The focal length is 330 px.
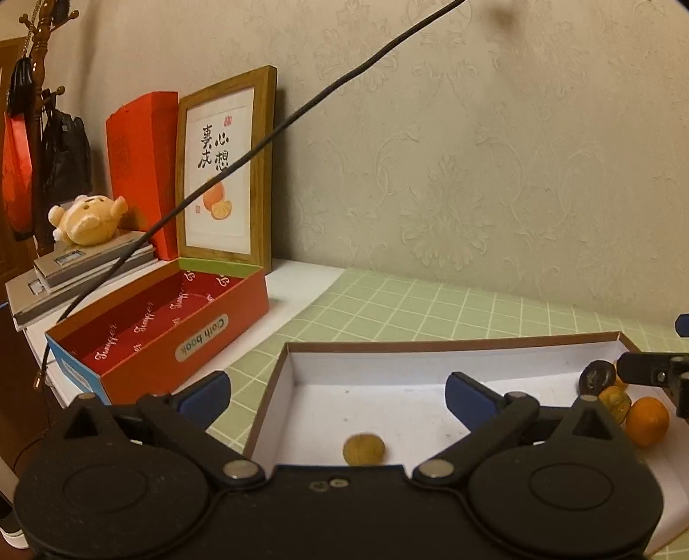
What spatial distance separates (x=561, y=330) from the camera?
0.329 meters

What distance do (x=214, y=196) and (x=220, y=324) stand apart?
319mm

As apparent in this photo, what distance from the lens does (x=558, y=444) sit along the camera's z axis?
0.194 feet

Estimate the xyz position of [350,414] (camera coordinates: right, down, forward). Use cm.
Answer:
(0.5, 10.7, 25.1)

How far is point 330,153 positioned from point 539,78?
1.102 ft

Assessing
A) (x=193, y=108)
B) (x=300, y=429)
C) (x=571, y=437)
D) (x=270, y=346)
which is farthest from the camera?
(x=193, y=108)

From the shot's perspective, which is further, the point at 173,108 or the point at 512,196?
the point at 173,108

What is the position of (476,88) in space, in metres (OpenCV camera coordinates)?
(0.176, -0.257, 0.365)

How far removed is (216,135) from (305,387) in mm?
477

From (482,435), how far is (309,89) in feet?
1.767

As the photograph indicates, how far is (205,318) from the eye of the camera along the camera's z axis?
1.018ft

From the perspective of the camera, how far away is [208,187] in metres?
0.287

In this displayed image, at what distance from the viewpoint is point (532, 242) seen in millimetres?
406

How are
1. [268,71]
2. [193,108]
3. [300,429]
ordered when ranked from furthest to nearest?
[193,108] > [268,71] > [300,429]

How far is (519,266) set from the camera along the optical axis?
42.7cm

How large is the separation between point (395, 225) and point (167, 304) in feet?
1.190

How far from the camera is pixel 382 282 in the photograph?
458 mm

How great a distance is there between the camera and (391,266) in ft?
1.726

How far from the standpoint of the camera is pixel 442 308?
0.391 meters

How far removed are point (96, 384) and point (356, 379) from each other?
227mm

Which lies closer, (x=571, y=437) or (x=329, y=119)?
(x=571, y=437)

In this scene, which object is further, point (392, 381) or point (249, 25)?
point (249, 25)

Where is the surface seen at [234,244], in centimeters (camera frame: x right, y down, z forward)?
(-18.9, -6.2, 55.2)
